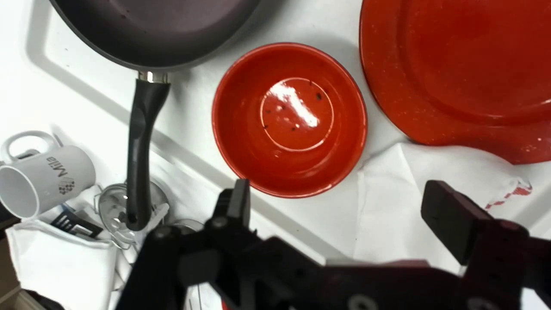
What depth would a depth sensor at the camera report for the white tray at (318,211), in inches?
15.9 inches
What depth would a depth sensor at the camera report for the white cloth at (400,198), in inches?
13.8 inches
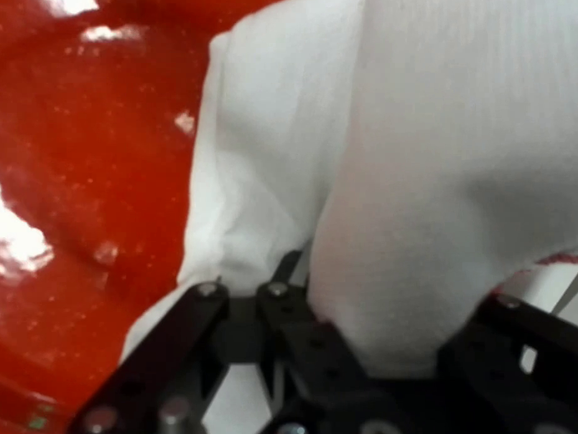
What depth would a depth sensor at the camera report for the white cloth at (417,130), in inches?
3.9 inches
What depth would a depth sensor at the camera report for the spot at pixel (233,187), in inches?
5.9 inches
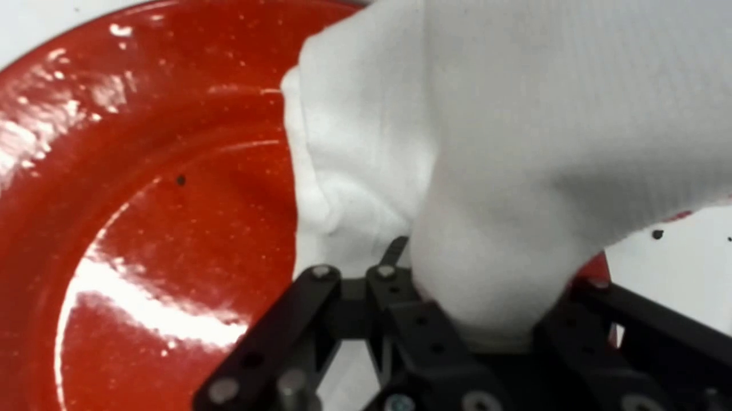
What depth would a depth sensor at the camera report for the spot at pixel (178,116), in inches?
6.2 inches
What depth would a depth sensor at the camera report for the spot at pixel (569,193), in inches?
3.6 inches
